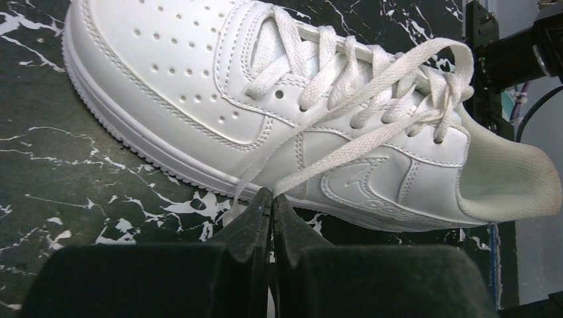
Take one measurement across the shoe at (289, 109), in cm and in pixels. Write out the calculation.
Actual size: about 27.4 cm
Opposite edges: (66, 65), (550, 162)
Apparent size = sqrt((550 - 66)^2 + (162 - 65)^2) = 494 px
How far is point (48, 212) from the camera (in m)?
0.140
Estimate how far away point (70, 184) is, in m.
0.145
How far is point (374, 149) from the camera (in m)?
0.139
